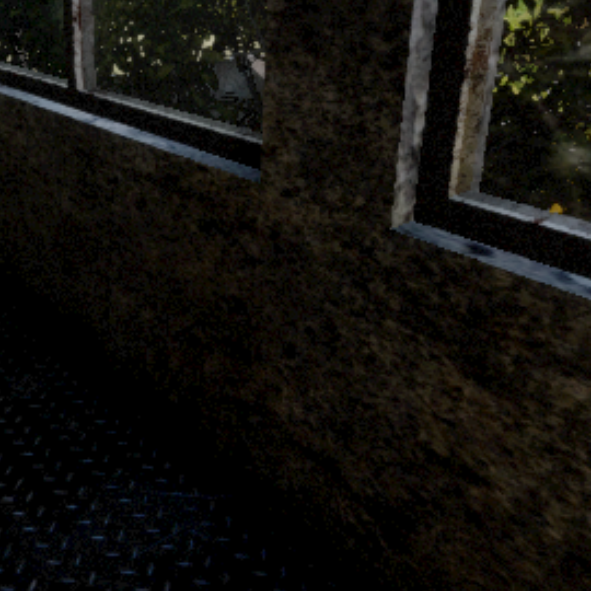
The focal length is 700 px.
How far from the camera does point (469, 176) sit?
1.37m

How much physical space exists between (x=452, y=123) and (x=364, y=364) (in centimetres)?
52

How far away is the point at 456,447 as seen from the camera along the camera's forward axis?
4.69 ft

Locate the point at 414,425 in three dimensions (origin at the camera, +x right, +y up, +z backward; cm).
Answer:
(22, -24, -148)

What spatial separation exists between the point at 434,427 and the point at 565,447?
242 mm

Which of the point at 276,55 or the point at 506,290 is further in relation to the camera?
the point at 276,55

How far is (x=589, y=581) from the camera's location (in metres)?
1.33

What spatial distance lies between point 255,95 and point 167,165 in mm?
5242

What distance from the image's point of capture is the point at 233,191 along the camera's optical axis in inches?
64.4

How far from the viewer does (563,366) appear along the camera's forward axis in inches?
48.4

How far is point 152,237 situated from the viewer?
1.93 metres

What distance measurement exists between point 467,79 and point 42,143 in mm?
1519

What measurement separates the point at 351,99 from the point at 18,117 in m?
1.49

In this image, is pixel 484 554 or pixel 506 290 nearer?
pixel 506 290

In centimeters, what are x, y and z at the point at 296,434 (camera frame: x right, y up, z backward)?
(-1, -31, -175)

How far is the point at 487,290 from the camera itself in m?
1.27

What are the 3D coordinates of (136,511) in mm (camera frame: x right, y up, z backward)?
(-433, -565, -1929)

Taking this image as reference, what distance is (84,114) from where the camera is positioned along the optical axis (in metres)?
2.09

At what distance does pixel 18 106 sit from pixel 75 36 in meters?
0.41

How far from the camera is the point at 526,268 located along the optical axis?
49.2 inches
